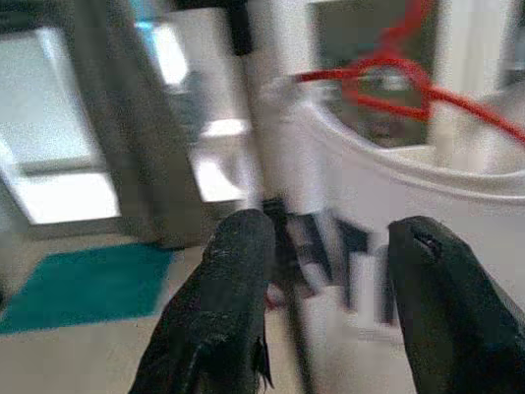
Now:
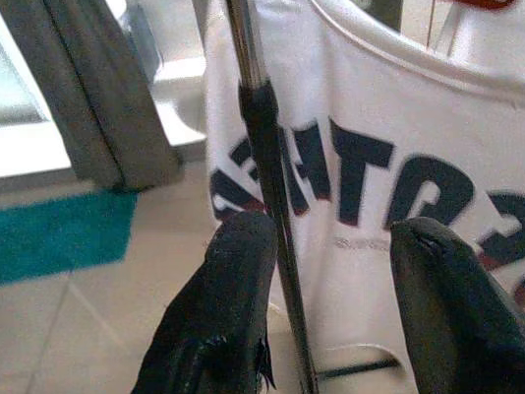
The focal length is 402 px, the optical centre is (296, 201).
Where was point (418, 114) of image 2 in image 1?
hidden
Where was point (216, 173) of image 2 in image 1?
hidden
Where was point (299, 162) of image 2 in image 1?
[308, 253]
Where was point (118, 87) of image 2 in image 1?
[163, 149]
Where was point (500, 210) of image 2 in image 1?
hidden
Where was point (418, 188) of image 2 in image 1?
hidden
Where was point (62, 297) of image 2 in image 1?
[97, 347]
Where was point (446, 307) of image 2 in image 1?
on the gripper
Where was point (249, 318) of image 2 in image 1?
on the gripper
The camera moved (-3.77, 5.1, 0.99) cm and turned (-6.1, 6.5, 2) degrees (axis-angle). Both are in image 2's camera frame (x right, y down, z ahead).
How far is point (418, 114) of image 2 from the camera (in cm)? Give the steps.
In image 1: hidden, so can't triangulate
Depth by eye ≈ 31.3 cm
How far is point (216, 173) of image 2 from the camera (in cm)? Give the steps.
In image 1: hidden, so can't triangulate
Depth by eye ≈ 47.2 cm
